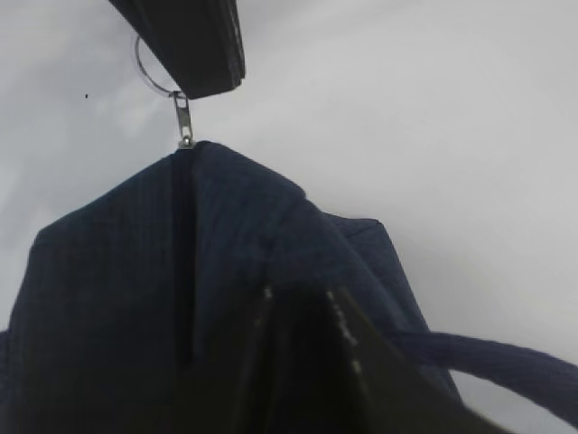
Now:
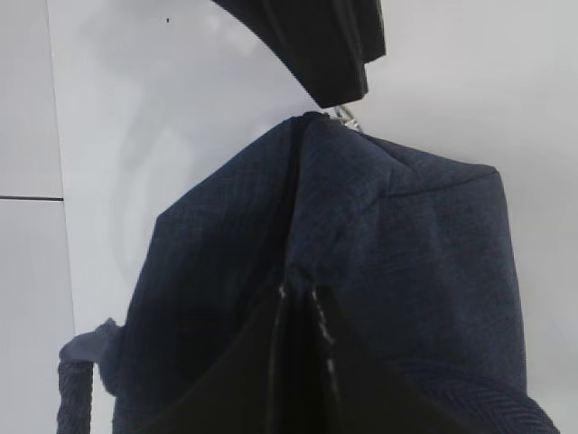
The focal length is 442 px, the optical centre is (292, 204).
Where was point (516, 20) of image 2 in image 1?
[391, 78]
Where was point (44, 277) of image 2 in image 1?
out of view
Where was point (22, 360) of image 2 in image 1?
out of view
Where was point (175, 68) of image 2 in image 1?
[61, 107]
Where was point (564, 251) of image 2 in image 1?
[441, 289]
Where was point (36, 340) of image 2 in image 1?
out of view
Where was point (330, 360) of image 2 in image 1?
on the gripper
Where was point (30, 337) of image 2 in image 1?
out of view
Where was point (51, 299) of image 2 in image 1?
out of view
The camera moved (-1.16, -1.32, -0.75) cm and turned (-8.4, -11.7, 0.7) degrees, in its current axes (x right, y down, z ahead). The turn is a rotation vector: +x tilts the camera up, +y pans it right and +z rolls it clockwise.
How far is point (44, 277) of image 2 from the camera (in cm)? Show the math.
Match in image 1: out of view, so can't triangulate
Estimated depth ≈ 43.3 cm
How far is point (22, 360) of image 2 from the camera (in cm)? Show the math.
Match in image 1: out of view, so can't triangulate
Estimated depth ≈ 45.0 cm
